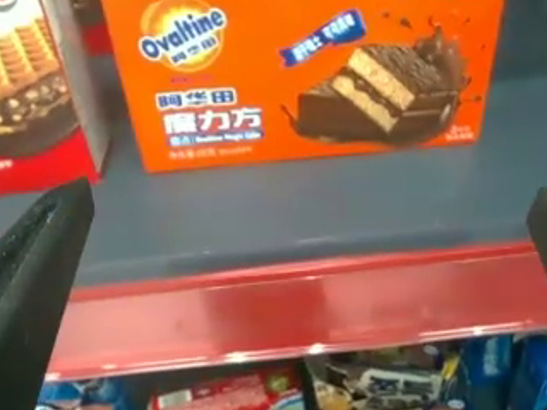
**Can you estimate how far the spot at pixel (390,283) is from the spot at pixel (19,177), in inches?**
7.3 inches or so.

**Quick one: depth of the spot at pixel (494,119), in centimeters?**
It's 31.0 centimeters away.

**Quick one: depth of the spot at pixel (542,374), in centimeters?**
50.4 centimeters from the camera.

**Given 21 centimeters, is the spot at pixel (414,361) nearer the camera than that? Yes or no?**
No

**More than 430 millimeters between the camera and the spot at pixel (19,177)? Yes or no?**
No

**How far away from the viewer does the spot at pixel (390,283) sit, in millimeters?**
234 millimeters.

